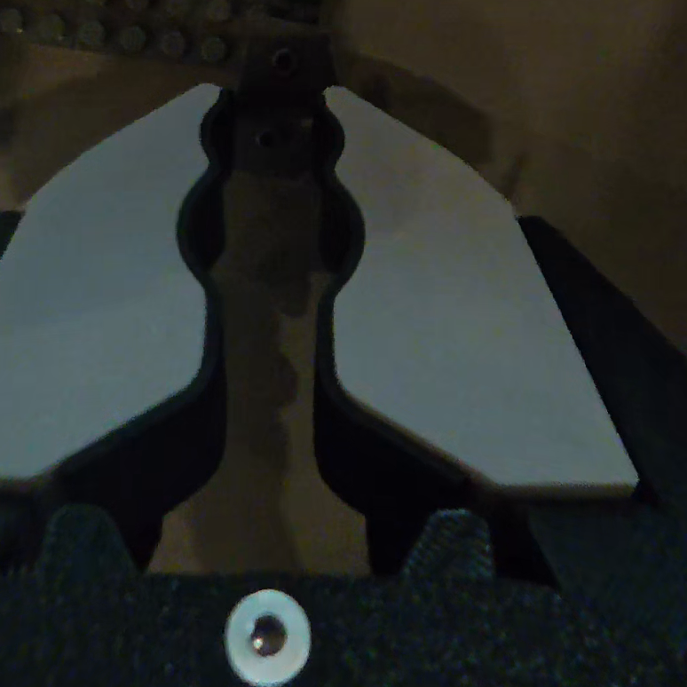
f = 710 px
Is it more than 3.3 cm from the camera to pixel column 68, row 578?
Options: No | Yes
Yes
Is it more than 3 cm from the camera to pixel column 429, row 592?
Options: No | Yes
Yes
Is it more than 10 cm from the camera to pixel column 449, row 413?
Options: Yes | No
No
